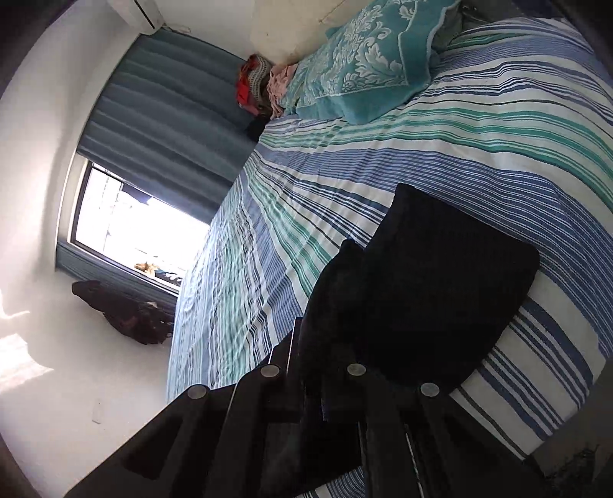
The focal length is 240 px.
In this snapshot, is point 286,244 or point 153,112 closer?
point 286,244

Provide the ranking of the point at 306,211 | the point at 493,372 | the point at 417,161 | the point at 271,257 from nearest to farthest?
the point at 493,372 < the point at 417,161 < the point at 306,211 < the point at 271,257

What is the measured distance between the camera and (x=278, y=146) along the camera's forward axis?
826mm

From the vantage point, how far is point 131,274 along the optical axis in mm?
2322

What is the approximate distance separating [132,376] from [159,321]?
720 millimetres

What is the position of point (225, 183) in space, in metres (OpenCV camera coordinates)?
(-0.848, -0.806, 2.170)

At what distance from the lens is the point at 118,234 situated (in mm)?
2404

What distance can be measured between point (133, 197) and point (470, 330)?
3191 millimetres

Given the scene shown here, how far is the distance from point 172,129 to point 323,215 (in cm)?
225.6

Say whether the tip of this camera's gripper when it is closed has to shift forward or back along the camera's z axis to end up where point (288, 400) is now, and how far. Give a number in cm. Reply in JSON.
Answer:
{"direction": "back", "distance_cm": 6.4}

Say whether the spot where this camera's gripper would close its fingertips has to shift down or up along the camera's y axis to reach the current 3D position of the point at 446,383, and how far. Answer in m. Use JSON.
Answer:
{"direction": "down", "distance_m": 0.025}

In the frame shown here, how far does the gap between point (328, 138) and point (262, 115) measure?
1.871 metres

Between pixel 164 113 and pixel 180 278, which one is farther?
pixel 180 278

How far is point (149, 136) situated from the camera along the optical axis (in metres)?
1.655

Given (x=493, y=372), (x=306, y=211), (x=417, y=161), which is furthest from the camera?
(x=306, y=211)

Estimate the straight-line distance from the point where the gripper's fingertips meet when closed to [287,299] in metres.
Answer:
0.165

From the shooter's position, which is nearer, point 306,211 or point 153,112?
point 306,211

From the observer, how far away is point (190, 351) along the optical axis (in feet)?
2.216

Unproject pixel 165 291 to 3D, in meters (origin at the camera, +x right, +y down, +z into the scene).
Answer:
(-1.803, 0.345, 2.540)

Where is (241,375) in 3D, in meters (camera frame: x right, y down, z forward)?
(-0.101, 0.166, 0.312)

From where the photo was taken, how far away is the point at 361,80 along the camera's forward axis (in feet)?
0.851

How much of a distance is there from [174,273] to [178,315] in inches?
83.73

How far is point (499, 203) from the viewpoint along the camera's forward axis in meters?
0.106

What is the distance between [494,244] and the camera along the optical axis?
0.325 feet

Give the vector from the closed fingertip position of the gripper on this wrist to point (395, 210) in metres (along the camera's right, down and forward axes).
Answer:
(0.061, -0.075, 0.032)

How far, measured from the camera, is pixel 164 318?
7.469 ft

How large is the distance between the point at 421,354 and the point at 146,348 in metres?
2.962
